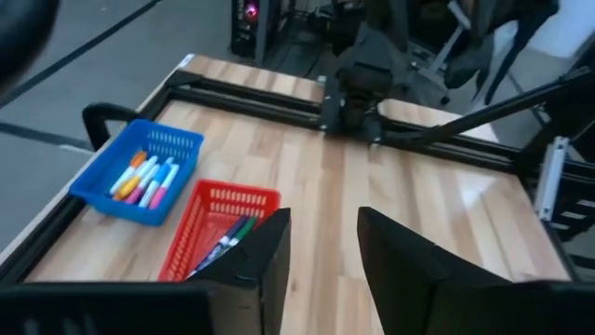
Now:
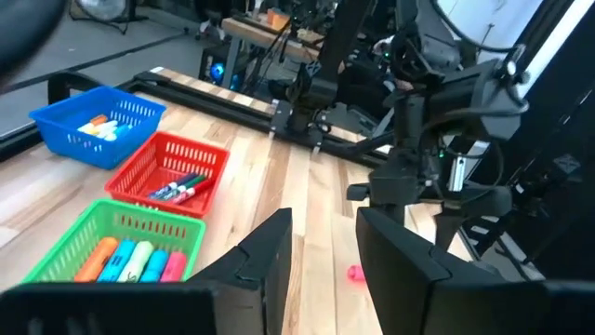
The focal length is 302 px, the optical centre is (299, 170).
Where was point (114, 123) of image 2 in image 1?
[154, 159]
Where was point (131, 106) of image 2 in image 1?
[168, 137]
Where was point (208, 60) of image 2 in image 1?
[239, 1]
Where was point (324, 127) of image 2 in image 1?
[382, 110]
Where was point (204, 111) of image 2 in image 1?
[244, 112]
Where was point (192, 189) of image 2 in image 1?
hidden
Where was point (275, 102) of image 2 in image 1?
[322, 80]
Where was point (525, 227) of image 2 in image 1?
out of view
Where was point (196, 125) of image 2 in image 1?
[239, 135]
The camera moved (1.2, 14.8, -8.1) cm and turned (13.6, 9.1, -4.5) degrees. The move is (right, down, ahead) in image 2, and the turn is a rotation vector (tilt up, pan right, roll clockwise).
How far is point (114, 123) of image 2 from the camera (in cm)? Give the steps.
Same point in image 1: (154, 159)
Lens distortion: small
Corrected for the turn = (154, 159) rotated by (-13.6, -9.1, 4.5) degrees = (85, 219)
Parallax in y = 219 - 123 = 96 px
Pixels from centre = 219 - 170 = 49 px
Depth = (focal length * move down - pixels from centre * move ahead) / parallax = (302 * 14.8 - 49 * (-8.1)) / 96 = (4469.6 - (-396.9)) / 96 = 4866.5 / 96 = 50.7 cm
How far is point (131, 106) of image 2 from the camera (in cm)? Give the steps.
Same point in image 1: (168, 137)
Lens distortion: small
Corrected for the turn = (168, 137) rotated by (-13.6, -9.1, 4.5) degrees = (107, 196)
Parallax in y = 196 - 106 = 90 px
Pixels from centre = 196 - 170 = 26 px
Depth = (focal length * move down - pixels from centre * move ahead) / parallax = (302 * 14.8 - 26 * (-8.1)) / 90 = (4469.6 - (-210.6)) / 90 = 4680.2 / 90 = 52.0 cm
